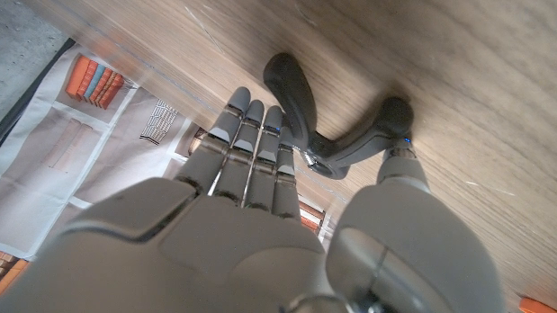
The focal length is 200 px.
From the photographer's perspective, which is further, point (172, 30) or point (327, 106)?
point (172, 30)

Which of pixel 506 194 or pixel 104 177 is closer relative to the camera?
pixel 506 194

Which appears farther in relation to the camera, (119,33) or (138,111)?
(138,111)

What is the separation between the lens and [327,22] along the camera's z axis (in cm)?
9.8

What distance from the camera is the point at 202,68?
0.23m

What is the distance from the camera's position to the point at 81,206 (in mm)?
562

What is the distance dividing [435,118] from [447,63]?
34 mm

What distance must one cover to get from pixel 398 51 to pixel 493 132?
0.06m

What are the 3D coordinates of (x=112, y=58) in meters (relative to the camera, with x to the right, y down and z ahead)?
(-0.403, -0.220, 0.500)

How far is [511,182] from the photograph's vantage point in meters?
0.11

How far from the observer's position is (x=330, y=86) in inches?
5.32

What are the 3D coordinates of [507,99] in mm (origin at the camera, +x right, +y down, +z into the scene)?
(94, -22, 80)

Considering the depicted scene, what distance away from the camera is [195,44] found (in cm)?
19.6

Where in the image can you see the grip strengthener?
(356, 148)

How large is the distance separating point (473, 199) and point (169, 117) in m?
0.69

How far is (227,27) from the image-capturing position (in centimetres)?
14.6

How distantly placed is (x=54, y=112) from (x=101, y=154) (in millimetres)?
170

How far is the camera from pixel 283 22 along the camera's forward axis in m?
0.11
